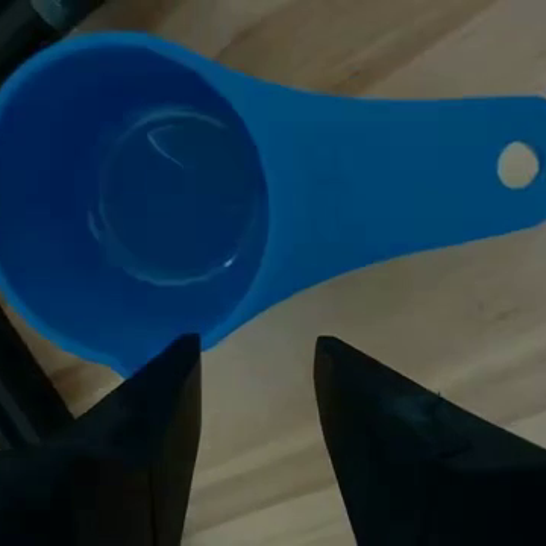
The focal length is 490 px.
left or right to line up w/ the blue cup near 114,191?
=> Relative to my fingers, the blue cup near 114,191 is on my left.
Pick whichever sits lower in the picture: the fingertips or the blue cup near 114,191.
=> The fingertips are lower in the picture.
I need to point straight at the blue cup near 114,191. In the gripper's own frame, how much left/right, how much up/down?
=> To line the gripper up with the blue cup near 114,191 in its own frame, it should move 4.6 cm to the left and 2.7 cm up.
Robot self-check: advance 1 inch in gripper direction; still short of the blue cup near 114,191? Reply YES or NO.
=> YES.
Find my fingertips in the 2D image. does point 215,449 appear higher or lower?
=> Point 215,449 is lower in the 2D image.
